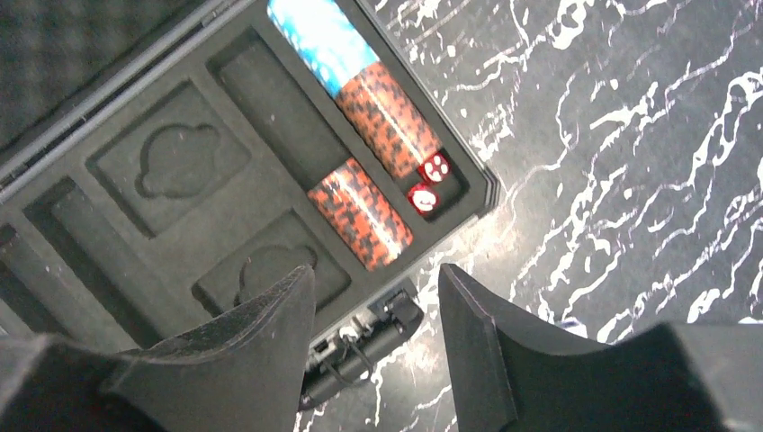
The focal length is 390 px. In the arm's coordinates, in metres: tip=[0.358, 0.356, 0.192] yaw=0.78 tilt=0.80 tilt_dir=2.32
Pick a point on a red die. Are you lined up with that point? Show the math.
Red die: pixel (435, 166)
Spot straight below the gripper: (372, 238)
Offset right in the image ≈ 0.044 m
Offset up in the image ≈ 0.046 m
Image right, in the arm's axes = (cos(yaw), sin(yaw)) = (cos(0.78), sin(0.78)) = (0.711, 0.703)
Image up, in the arm's axes = (-sin(yaw), cos(yaw)) = (-0.703, 0.711)
Move = offset right × image right + offset up × image up = 0.044 × (0.711, 0.703) + 0.046 × (-0.703, 0.711) = (-0.001, 0.064) m
Goal = tip + move = (0.358, 0.356) + (-0.001, 0.064) = (0.357, 0.420) m
Length of the move = √((-0.001)² + 0.064²) = 0.064 m
Lined up (within 0.02 m)? 0.064 ≥ 0.02, so no
